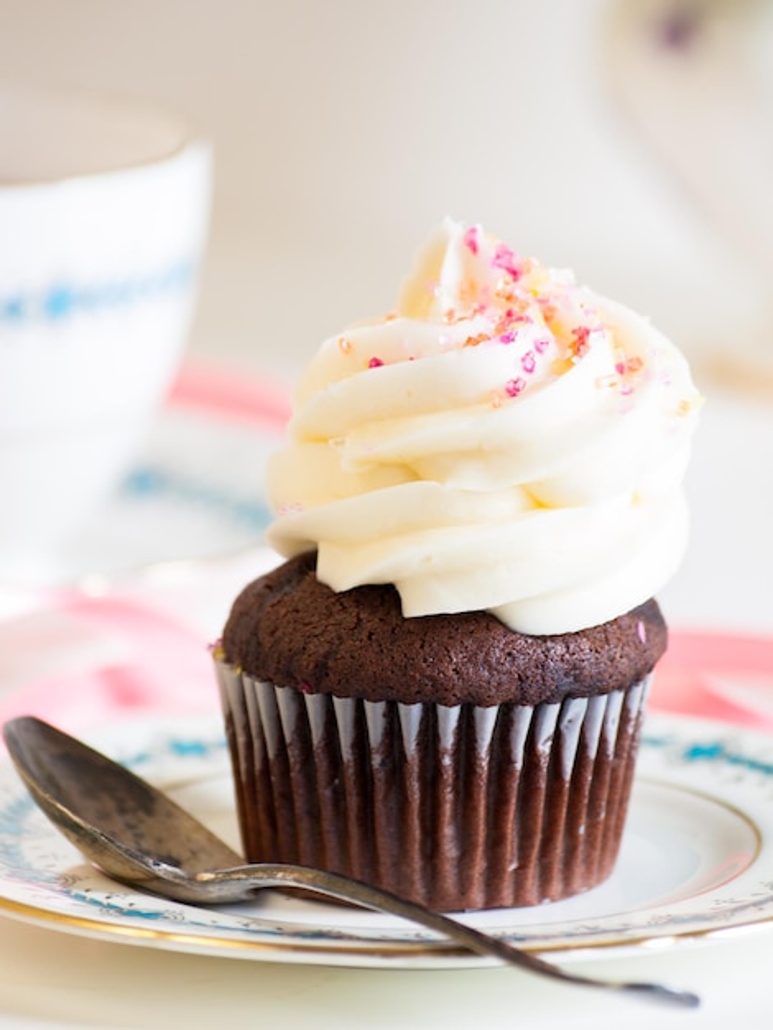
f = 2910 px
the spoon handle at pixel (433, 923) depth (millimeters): 392
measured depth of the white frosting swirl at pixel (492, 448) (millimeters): 438
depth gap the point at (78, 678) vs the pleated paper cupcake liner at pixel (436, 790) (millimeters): 89
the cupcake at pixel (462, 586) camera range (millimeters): 436
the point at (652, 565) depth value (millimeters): 451
